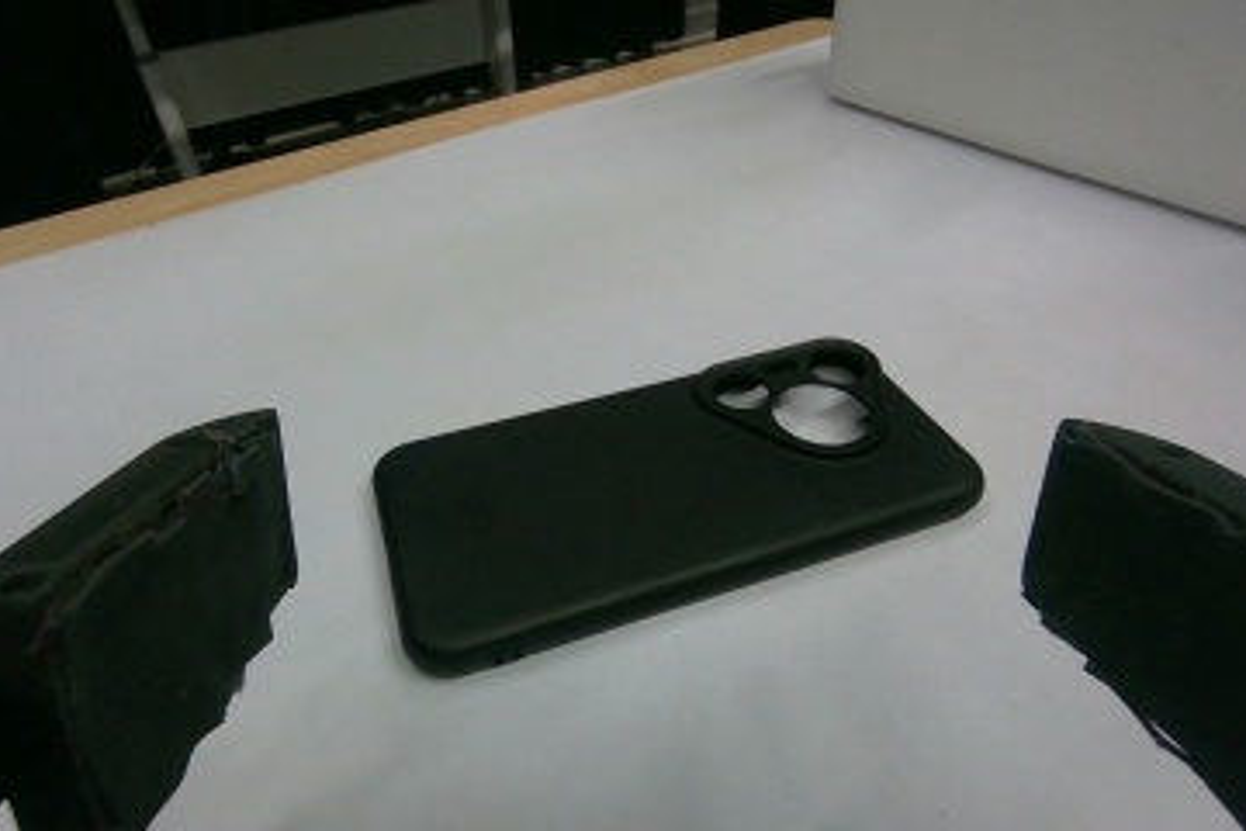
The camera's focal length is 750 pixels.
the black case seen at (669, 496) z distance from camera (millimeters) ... 202
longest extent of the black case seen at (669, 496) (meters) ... 0.160
